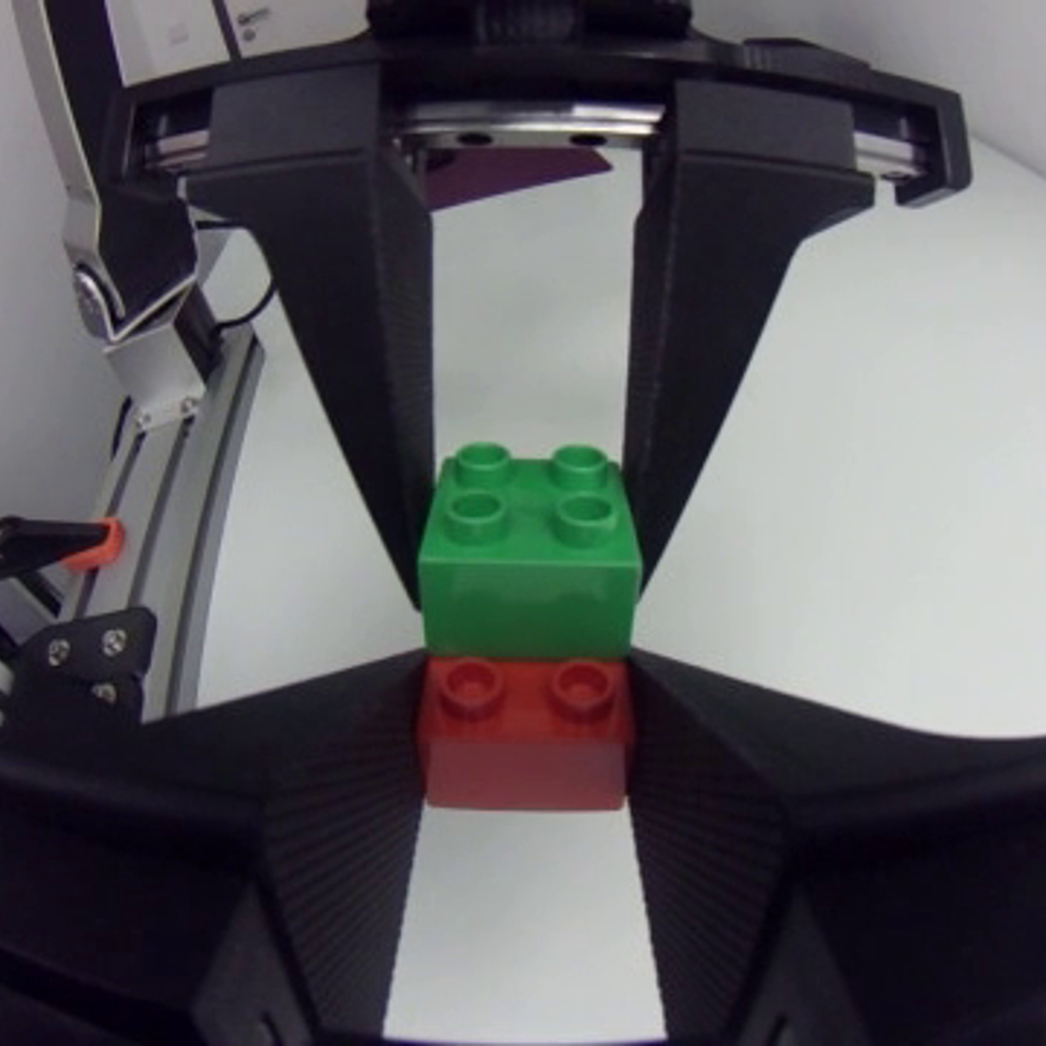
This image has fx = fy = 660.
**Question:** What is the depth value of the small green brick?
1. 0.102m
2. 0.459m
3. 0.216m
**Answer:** 1.

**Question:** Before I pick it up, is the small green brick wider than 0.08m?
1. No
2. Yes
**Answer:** 1.

